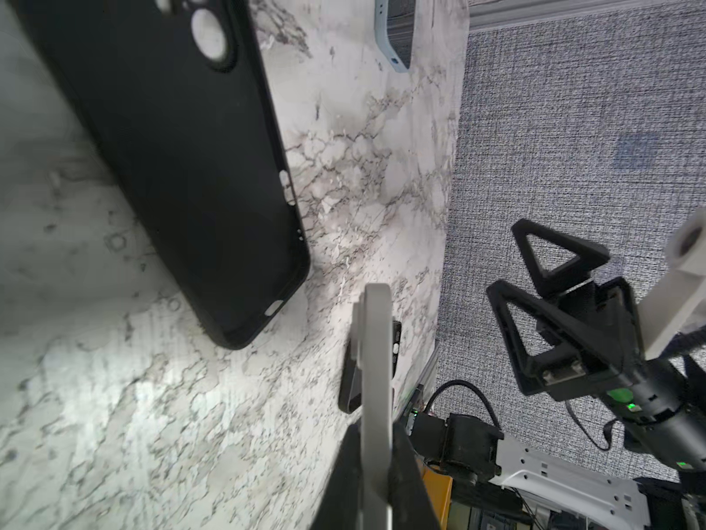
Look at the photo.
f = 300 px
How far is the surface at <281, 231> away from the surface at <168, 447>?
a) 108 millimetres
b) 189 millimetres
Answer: a
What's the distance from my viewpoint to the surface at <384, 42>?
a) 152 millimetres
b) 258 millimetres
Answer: b
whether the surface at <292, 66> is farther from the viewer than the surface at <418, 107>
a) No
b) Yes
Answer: a
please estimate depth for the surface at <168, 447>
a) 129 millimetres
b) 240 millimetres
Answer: a
